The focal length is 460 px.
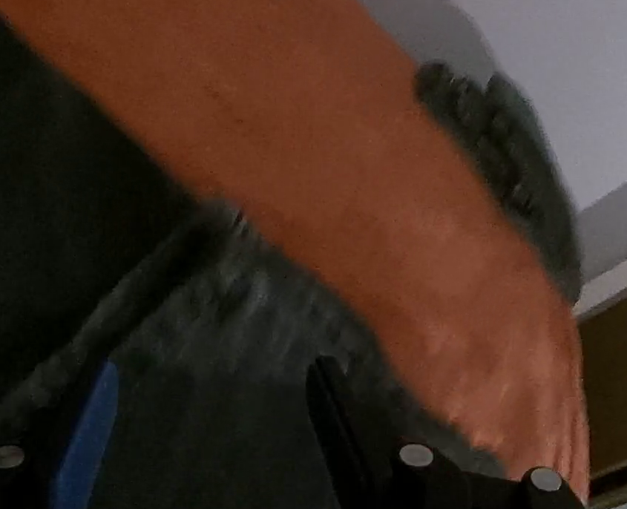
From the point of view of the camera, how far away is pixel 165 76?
27.3 centimetres

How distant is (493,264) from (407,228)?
0.758 feet

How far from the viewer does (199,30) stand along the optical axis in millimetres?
329

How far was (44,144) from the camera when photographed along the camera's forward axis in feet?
0.594

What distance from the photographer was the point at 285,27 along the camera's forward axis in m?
0.452

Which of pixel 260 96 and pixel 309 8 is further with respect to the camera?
pixel 309 8

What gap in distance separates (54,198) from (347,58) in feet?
1.493

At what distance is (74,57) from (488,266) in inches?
20.99

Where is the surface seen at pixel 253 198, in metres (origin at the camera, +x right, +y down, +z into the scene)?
(-0.037, -0.035, 0.284)

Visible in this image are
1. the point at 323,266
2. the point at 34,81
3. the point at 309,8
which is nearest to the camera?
the point at 34,81

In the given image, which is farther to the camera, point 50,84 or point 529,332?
point 529,332

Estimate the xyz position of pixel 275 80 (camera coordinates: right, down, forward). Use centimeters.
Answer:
(-2.9, -15.1, 37.8)

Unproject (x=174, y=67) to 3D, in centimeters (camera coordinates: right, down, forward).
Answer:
(-9.1, -12.9, 28.4)

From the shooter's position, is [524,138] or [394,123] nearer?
[394,123]

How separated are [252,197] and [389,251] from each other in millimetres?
156

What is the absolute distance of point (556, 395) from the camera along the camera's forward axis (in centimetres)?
62.6

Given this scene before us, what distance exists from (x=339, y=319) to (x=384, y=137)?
29.5 centimetres

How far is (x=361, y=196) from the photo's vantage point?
0.394 metres

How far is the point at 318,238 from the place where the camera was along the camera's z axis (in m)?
0.321

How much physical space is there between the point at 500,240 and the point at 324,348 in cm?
52.3

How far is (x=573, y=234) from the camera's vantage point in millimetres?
845

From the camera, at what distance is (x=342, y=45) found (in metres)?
0.553

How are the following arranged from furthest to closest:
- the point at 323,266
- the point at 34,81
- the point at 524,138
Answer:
the point at 524,138 > the point at 323,266 > the point at 34,81
